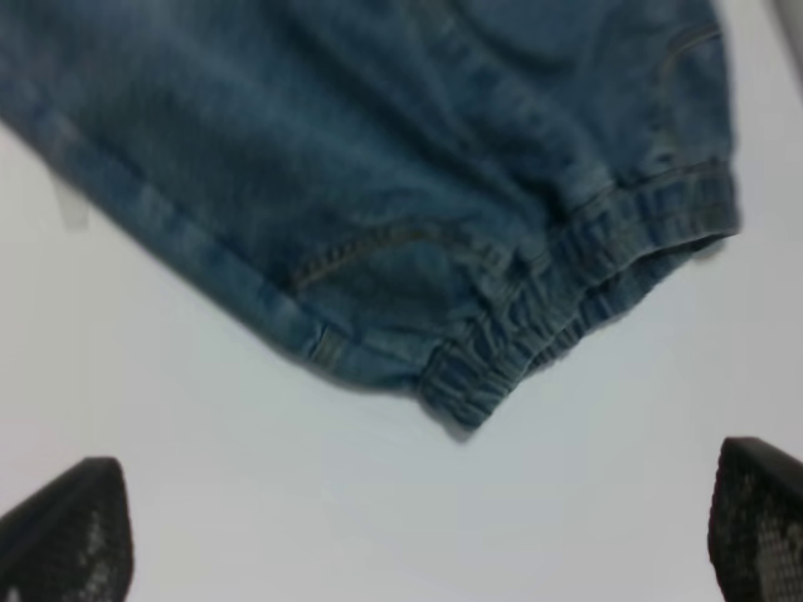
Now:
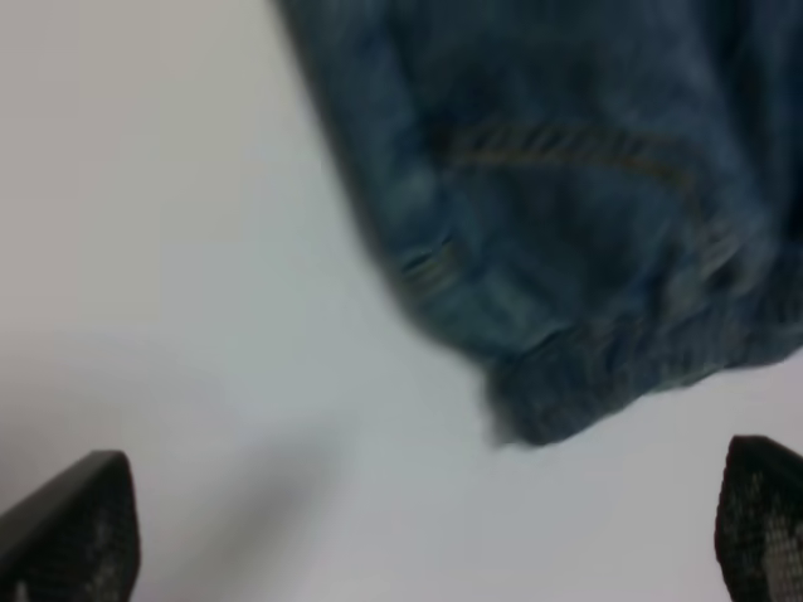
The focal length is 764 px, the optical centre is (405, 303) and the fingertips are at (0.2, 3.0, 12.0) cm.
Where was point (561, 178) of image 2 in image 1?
[362, 265]
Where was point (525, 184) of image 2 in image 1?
[348, 278]
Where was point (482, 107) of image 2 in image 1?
[295, 255]
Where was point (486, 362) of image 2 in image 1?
[405, 389]
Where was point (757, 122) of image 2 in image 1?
[476, 177]
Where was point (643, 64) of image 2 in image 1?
[352, 196]
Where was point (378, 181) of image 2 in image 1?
[262, 317]
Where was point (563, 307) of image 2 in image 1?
[428, 333]
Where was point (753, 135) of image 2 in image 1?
[478, 184]
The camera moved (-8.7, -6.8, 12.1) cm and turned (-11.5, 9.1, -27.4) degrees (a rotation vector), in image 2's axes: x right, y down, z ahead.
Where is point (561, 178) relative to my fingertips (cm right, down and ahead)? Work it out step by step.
Same point in image 1: (362, 265)
Lens distortion: small
Without the rotation = (362, 265) rotated by (11.5, -9.1, 27.4) degrees = (300, 65)
Shift in x = 300 - 561 = -261 px
Pixels from centre = 300 - 405 = -105 px
Depth = (focal length × move right - pixels from centre × move ahead) / shift = (764 × (-8.7) - (-105) × 12.1) / (-261) = (-6646.8 - (-1270.5)) / (-261) = -5376.3 / (-261) = 20.6 cm
Right of the camera = (x - centre x) × depth / focal length = (561 - 405) × 20.6 / 764 = 4.2 cm
Down from the camera = (y - centre y) × depth / focal length = (178 - 303) × 20.6 / 764 = -3.4 cm
From the fingertips = (right, down, depth) - fingertips = (4.2, -3.4, 20.6) - (0.2, 3.0, 12.0) = (4.0, -6.4, 8.6) cm
If I closed now, would that point be between the fingertips? no
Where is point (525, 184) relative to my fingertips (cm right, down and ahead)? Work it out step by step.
Same point in image 1: (348, 278)
Lens distortion: small
Without the rotation = (348, 278) rotated by (11.5, -9.1, 27.4) degrees = (281, 70)
Shift in x = 281 - 525 = -244 px
Pixels from centre = 281 - 405 = -124 px
Depth = (focal length × move right - pixels from centre × move ahead) / shift = (764 × (-8.7) - (-124) × 12.1) / (-244) = (-6646.8 - (-1500.4)) / (-244) = -5146.4 / (-244) = 21.1 cm
Right of the camera = (x - centre x) × depth / focal length = (525 - 405) × 21.1 / 764 = 3.3 cm
Down from the camera = (y - centre y) × depth / focal length = (184 - 303) × 21.1 / 764 = -3.3 cm
From the fingertips = (right, down, depth) - fingertips = (3.3, -3.3, 21.1) - (0.2, 3.0, 12.0) = (3.1, -6.3, 9.1) cm
If I closed now, would that point be between the fingertips? no
